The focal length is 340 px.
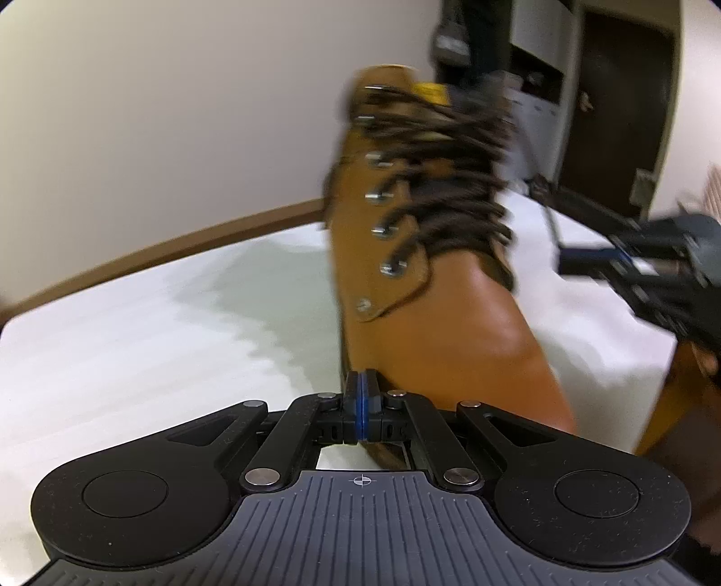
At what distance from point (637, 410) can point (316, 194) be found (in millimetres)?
2111

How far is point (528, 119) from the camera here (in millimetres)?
2440

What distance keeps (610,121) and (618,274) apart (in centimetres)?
375.8

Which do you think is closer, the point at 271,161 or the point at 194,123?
the point at 194,123

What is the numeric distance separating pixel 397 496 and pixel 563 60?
12.407 feet

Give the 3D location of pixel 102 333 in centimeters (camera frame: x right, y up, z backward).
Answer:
(-25.4, -3.7, -26.9)

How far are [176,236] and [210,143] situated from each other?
54.2 centimetres

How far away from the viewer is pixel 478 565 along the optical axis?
4.3 centimetres

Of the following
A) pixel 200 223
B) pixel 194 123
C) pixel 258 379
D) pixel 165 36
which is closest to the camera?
pixel 258 379

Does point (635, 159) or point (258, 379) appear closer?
point (258, 379)

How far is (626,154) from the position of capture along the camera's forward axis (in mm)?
2460

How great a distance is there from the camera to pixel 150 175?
4.663 ft

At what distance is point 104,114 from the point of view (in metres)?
1.097

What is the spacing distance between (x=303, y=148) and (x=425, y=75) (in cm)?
108.6

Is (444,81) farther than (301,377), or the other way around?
(444,81)

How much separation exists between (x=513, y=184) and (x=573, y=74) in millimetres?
1535

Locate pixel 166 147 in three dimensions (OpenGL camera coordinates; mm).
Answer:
(-961, 748, -1398)

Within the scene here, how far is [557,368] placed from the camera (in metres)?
0.269

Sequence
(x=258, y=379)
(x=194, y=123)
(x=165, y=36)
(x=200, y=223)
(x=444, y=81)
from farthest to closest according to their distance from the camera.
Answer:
(x=444, y=81)
(x=200, y=223)
(x=194, y=123)
(x=165, y=36)
(x=258, y=379)

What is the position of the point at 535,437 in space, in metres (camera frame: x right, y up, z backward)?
(0.049, -0.039, -0.080)

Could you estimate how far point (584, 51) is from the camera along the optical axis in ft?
7.373

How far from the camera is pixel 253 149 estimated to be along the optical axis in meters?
1.704

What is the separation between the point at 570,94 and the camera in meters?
2.582
